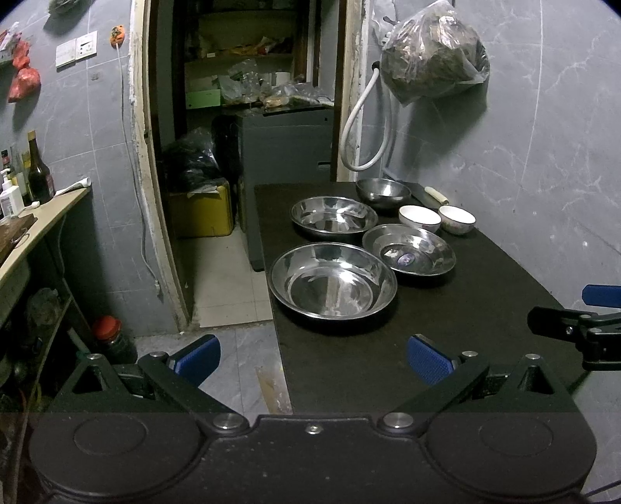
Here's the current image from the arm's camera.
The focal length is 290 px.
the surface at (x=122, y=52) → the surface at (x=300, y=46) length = 1.49 metres.
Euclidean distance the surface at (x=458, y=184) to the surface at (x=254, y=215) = 1.06 metres.
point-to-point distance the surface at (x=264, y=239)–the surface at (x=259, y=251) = 1.11 metres.
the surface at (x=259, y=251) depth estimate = 1.59 metres.
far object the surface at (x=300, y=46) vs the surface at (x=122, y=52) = The surface at (x=300, y=46).
